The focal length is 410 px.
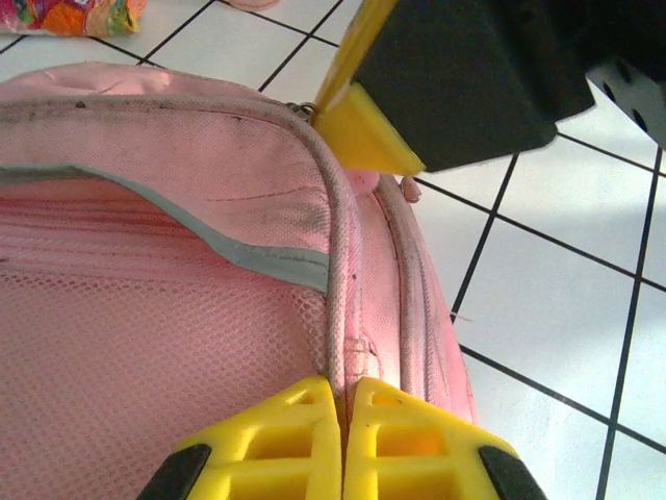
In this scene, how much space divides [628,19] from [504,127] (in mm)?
31

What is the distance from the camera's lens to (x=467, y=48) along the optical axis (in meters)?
0.09

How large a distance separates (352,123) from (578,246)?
23.0cm

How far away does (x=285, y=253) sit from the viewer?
0.10 meters

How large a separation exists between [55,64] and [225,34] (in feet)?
0.45

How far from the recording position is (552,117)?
0.11 meters

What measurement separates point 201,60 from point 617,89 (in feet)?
1.05

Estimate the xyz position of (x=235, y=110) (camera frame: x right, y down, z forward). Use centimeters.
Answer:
(-2.6, -3.8, 11.2)

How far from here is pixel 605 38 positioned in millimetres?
93

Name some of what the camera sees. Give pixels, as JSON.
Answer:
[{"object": "mesh panel", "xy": [126, 365]}, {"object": "packet", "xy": [68, 16]}]

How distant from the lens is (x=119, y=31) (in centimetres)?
33.0

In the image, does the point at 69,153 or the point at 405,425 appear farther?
the point at 69,153

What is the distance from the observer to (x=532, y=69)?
3.89 inches

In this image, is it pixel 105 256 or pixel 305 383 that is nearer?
pixel 305 383

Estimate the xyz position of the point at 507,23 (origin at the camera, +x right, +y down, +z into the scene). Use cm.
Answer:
(3.9, -5.1, 9.1)

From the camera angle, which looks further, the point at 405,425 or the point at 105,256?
the point at 105,256

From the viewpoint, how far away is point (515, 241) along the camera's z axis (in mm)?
274

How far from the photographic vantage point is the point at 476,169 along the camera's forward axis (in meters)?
0.30
